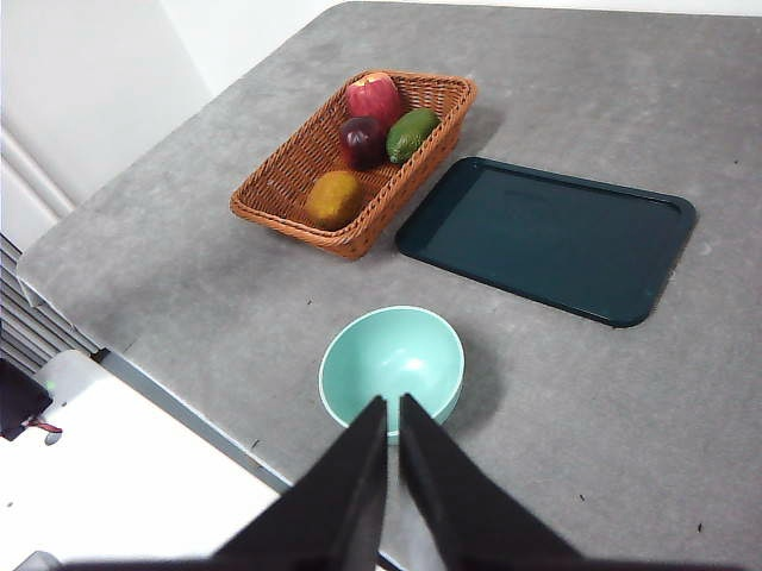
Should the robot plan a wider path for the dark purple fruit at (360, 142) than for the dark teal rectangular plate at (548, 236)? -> No.
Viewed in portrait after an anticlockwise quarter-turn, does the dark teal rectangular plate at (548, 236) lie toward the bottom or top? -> Top.
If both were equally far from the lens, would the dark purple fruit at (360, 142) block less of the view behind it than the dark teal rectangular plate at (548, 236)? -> Yes.
